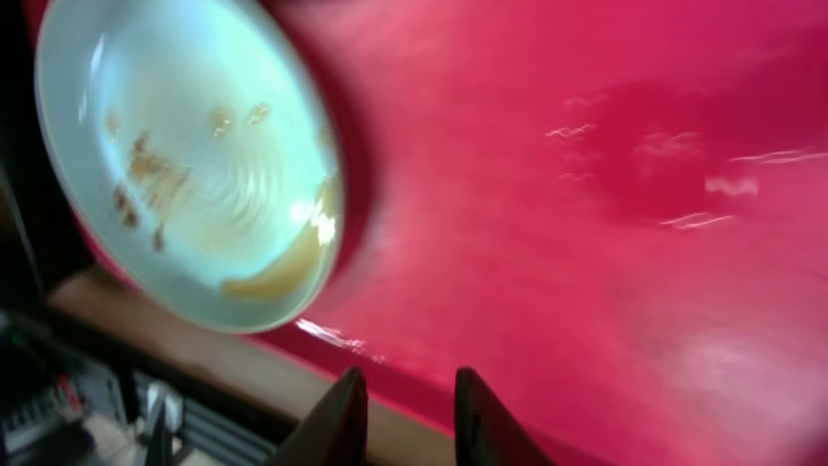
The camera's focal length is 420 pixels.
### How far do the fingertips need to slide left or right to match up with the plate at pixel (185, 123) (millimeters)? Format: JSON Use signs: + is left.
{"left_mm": 118}

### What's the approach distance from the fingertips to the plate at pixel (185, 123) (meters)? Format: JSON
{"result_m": 0.148}

